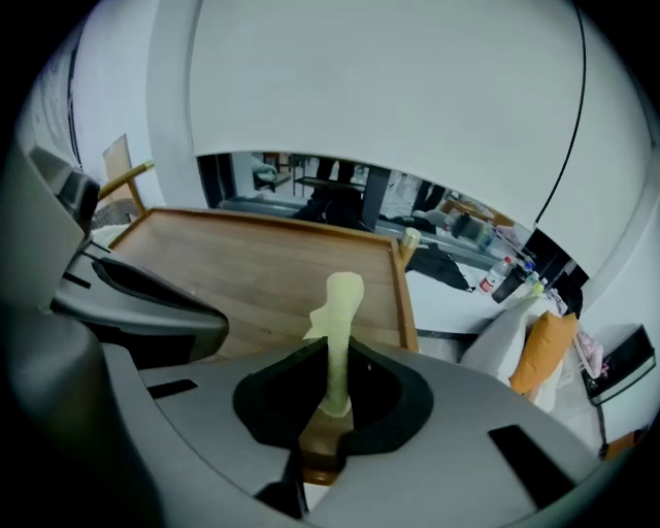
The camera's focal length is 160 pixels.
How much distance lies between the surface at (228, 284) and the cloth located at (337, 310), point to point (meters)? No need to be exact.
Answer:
0.15 m
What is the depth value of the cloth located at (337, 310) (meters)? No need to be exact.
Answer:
0.10 m
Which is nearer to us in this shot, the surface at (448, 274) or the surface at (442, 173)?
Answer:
The surface at (442, 173)
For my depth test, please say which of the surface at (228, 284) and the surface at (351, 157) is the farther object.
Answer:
The surface at (351, 157)
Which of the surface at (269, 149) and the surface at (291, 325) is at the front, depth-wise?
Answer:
The surface at (291, 325)
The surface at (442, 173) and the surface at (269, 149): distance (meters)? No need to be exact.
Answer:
0.63 m
